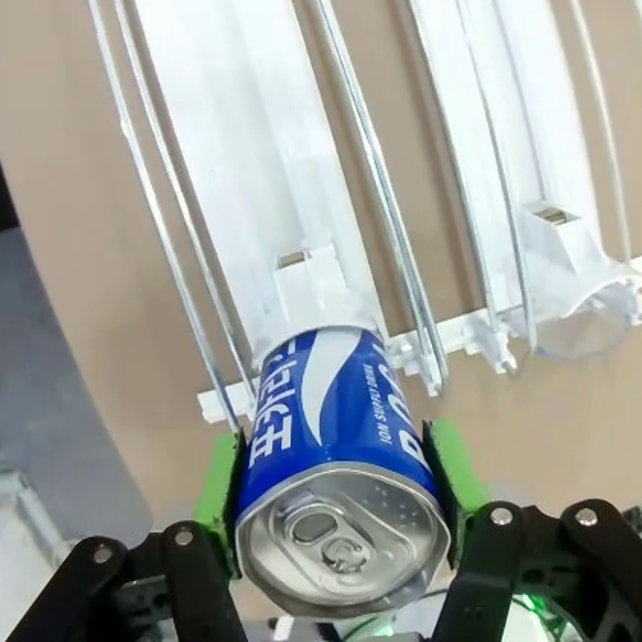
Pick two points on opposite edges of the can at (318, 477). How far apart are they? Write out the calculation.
Actual size ~ 4.5 cm
Opposite edges: (239, 499), (422, 450)
Apparent size = sqrt((422 - 239)**2 + (499 - 450)**2) = 189 px
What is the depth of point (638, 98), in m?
0.234
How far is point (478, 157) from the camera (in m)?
0.236
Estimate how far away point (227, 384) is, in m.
0.267
